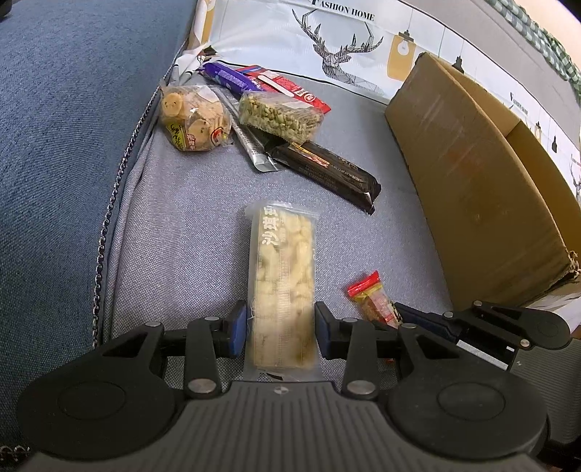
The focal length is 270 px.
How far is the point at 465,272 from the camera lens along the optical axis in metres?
0.217

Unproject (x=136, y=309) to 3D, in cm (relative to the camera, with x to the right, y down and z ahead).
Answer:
(-8.4, 3.8, 13.5)

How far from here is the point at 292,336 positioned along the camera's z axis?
13.7 centimetres

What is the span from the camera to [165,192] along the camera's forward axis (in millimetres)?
193

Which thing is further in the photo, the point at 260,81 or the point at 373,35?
the point at 373,35

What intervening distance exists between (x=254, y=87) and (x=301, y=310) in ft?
0.844

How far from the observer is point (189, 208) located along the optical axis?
0.196 meters

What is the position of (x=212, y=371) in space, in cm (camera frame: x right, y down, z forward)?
(-1.9, 3.5, 6.6)

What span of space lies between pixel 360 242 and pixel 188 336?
17.7 cm

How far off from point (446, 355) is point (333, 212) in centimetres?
17.6

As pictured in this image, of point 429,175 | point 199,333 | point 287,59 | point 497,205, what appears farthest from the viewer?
point 287,59

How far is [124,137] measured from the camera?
0.512 ft

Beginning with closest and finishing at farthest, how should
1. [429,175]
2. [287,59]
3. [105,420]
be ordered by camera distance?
[105,420]
[429,175]
[287,59]

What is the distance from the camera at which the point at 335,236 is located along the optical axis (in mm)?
222

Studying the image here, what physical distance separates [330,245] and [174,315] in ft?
0.431

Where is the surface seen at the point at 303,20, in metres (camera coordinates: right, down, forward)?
(0.038, -0.423, 0.386)

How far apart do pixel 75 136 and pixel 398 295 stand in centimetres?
24.6

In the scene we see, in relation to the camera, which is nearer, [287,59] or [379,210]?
[379,210]

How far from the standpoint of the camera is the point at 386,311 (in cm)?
18.3

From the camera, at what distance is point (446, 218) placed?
0.248 m

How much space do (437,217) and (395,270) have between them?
0.311ft

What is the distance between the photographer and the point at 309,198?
23.5 cm

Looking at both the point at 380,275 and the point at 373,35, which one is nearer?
the point at 380,275
